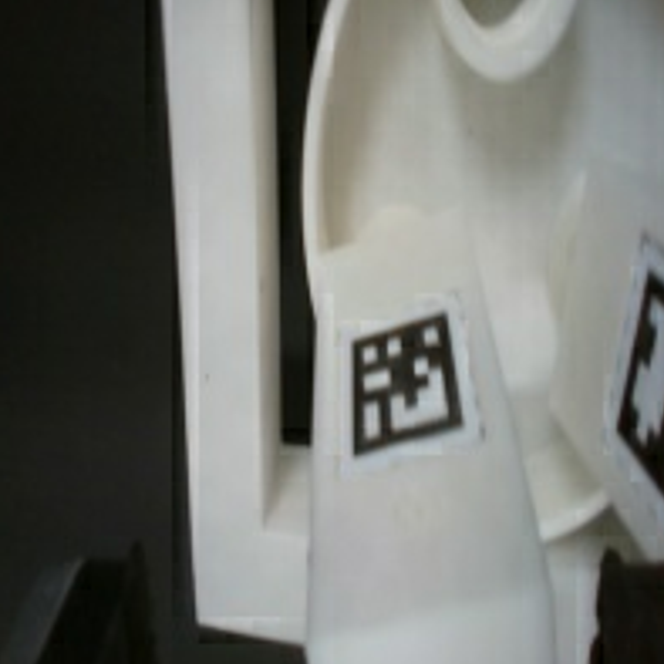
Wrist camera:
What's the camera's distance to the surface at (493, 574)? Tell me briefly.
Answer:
Looks like 7.7 cm.
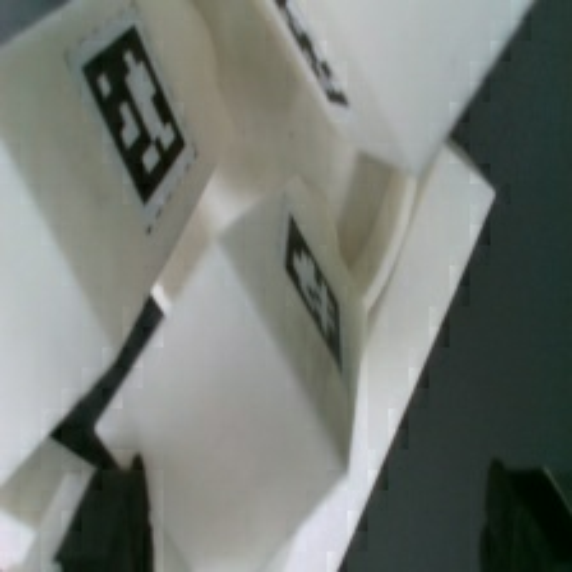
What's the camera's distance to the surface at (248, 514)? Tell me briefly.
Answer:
Looks like 8.1 cm.
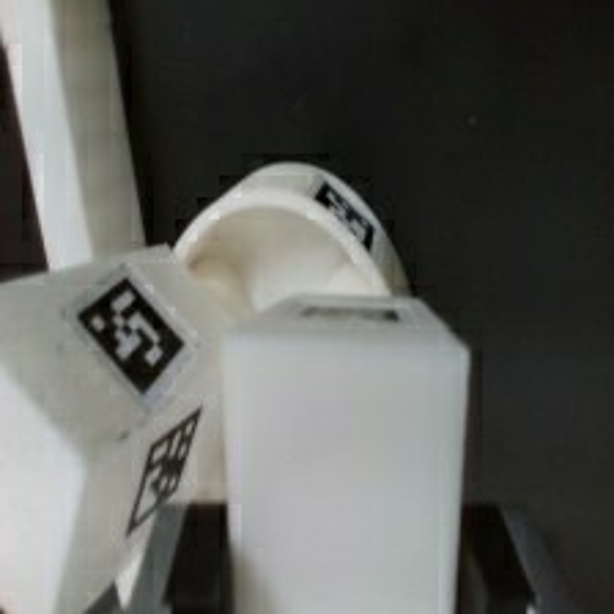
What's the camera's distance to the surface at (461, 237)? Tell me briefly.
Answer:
Looks like 15.0 cm.
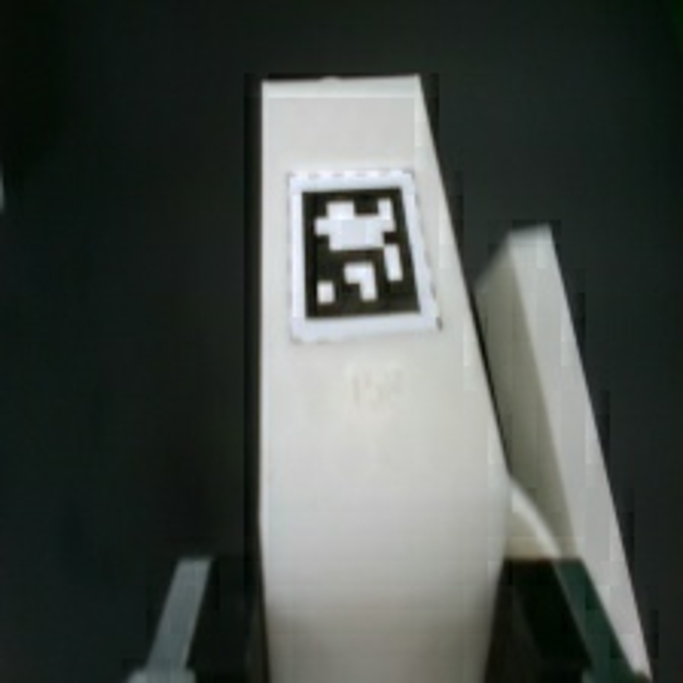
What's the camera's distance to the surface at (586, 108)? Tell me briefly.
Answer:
Looks like 26.8 cm.
